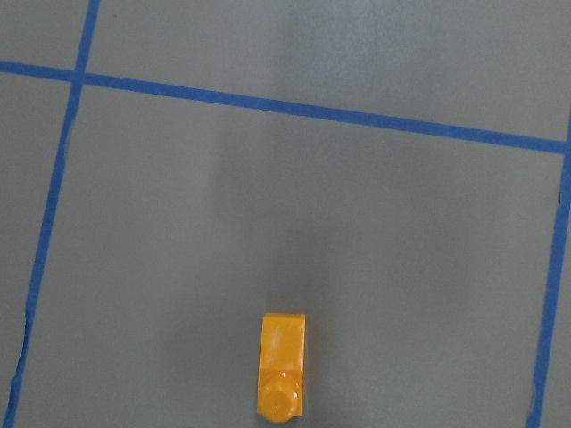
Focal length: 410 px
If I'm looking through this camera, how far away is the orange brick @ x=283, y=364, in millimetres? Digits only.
291

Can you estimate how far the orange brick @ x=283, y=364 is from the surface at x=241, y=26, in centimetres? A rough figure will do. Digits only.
27

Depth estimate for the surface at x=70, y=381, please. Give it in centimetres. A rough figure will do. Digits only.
33

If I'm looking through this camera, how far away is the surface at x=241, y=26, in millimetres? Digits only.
340

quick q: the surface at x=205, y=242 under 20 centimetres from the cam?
nope

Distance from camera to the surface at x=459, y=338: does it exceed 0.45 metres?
nope

